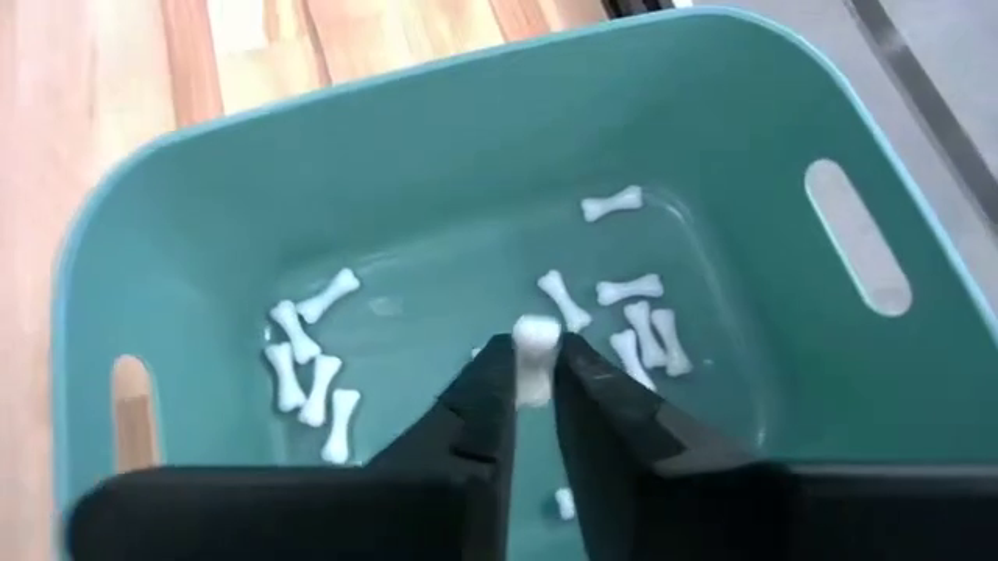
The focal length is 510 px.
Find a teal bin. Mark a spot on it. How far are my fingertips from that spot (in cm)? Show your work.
Where the fingertips would meet: at (544, 366), depth ≈ 10.9 cm
Teal bin: at (410, 176), depth ≈ 16.8 cm
Ahead = object depth − fingertip depth = 16.8 − 10.9 = 5.9 cm
Right of the fingertips ≈ -3.8 cm
Down from the fingertips ≈ -5.3 cm
Distance = √(ahead² + right² + down²) = √(5.9² + (-3.8)² + (-5.3)²) = 8.8 cm
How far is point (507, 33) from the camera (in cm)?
23.7
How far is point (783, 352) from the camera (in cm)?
17.5
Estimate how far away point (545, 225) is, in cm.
20.0
